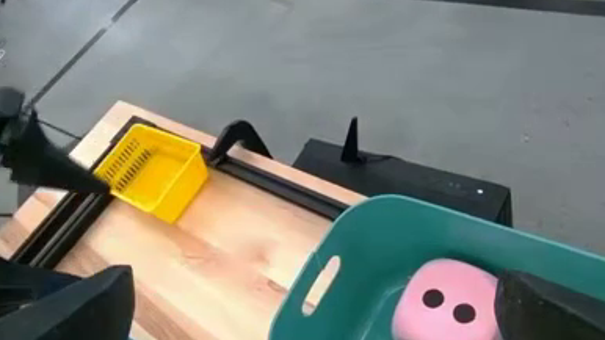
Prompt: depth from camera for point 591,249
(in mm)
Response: 1359 mm

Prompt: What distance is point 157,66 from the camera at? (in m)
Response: 2.634 m

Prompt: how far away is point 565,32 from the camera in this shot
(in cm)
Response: 185.4 cm

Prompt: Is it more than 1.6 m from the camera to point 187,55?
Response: Yes

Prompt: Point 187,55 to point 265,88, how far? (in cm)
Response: 61.2 cm

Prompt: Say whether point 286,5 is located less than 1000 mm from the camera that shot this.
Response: No

